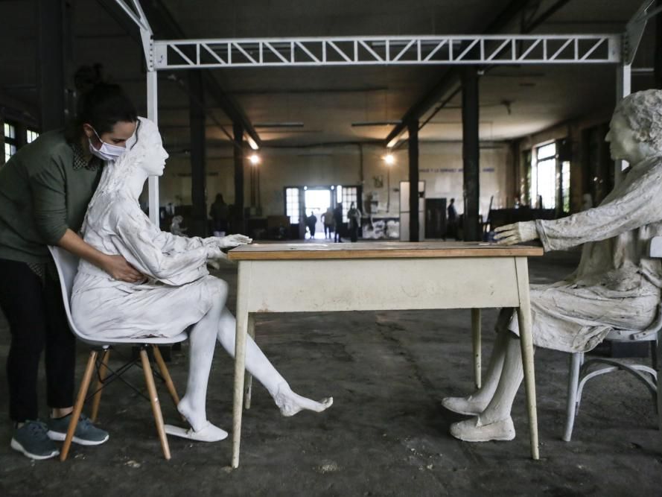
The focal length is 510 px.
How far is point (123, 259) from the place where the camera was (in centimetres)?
183

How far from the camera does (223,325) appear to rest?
2051 mm

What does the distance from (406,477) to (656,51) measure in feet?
19.5

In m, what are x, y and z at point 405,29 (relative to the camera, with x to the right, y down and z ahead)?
(1.31, -3.85, 9.07)

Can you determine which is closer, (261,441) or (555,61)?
(261,441)

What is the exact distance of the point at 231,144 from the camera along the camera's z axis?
20.3m

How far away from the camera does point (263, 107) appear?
14.7 meters

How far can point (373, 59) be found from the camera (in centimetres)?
1041

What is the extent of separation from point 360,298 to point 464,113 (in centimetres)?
965

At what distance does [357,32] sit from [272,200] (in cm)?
1287

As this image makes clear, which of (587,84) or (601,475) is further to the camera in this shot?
(587,84)

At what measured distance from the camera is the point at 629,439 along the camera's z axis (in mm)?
2086

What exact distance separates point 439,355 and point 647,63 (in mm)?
10649

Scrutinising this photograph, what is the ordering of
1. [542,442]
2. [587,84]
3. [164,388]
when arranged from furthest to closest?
[587,84] > [164,388] > [542,442]

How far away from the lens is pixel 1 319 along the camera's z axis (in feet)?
15.5

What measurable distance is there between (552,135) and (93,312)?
19154 mm

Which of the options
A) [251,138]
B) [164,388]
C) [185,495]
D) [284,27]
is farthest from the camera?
[251,138]

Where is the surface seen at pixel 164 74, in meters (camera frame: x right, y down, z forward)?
(-2.98, -3.11, 9.09)

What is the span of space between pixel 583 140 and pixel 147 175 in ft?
56.5

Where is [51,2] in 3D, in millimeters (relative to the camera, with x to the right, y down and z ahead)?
(-1967, -1726, 3561)

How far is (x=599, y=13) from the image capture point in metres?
8.89

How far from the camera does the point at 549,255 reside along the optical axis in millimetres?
12451

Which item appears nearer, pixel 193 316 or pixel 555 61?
pixel 193 316
